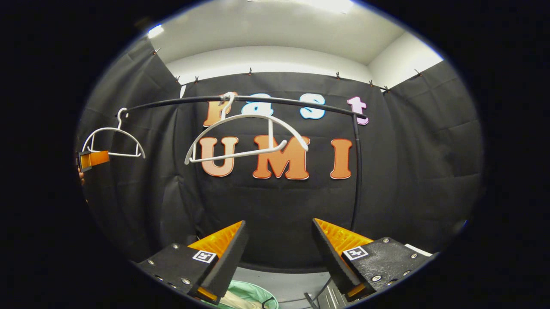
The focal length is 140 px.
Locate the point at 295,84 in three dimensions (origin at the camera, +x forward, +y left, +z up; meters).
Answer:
(1.046, -0.168, 0.736)

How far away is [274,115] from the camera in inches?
38.48

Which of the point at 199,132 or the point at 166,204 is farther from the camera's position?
the point at 199,132

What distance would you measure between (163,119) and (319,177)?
4.356ft

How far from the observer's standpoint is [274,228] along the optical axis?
35.77 inches

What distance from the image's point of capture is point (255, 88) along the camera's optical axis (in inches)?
40.63

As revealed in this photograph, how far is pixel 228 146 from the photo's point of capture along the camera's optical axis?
932mm

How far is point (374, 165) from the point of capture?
0.926 metres

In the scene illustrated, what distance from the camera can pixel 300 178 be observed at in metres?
0.893

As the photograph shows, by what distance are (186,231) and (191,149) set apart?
3.125ft

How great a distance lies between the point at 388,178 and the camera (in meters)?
0.903

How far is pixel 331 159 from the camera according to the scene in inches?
35.95

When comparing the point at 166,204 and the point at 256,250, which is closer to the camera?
the point at 166,204

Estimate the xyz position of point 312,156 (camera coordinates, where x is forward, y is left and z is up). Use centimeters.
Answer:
(91.4, -24.4, 0.7)

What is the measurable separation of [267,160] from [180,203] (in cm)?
81.4

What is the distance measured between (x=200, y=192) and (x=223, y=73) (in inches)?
53.85

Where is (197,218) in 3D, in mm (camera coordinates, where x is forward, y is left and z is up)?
(942, 687, -598)

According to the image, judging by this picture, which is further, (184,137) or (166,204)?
(184,137)

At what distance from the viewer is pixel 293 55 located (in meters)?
1.239

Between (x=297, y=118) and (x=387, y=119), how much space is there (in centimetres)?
96.6

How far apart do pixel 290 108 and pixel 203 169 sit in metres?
0.850
